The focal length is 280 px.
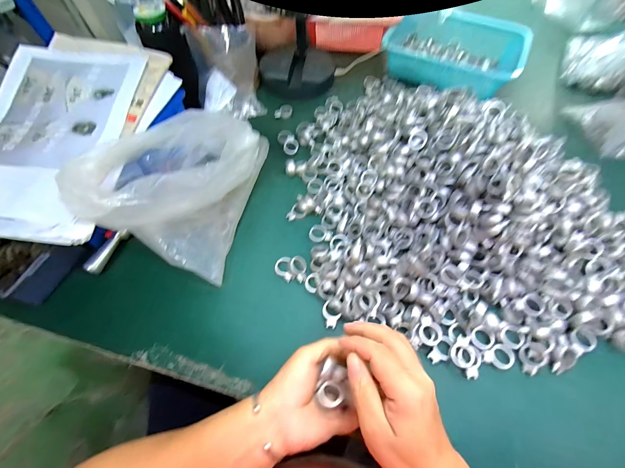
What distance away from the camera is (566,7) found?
28.92 inches

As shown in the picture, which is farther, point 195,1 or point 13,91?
point 195,1

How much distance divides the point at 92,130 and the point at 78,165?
10.4 centimetres

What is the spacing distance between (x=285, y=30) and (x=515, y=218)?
23.05 inches

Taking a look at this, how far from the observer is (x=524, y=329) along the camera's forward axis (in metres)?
0.346

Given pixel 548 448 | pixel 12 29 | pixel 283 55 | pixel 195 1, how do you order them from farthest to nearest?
pixel 12 29 > pixel 283 55 > pixel 195 1 > pixel 548 448

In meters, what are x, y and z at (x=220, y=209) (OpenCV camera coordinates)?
(-0.141, -0.038, 0.432)

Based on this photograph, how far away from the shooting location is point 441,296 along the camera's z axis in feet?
1.180

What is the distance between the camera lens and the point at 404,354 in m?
0.244

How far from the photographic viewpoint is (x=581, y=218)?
39.8 centimetres

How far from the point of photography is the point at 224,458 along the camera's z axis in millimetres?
239

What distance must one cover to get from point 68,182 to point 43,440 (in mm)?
1234

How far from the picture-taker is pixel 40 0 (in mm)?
1324

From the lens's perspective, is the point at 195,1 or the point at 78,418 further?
the point at 78,418

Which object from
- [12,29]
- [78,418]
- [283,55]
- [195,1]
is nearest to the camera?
[195,1]

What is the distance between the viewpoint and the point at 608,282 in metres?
0.370

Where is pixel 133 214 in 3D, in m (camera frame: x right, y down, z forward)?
(-0.220, -0.024, 0.349)

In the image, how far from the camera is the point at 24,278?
353mm

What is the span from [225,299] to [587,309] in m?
0.451

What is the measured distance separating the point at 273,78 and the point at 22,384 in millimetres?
1398

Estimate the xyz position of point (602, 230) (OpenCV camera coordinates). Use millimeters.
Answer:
(414, -5, 405)

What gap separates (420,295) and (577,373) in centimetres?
19.9

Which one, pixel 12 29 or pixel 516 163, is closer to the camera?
pixel 516 163
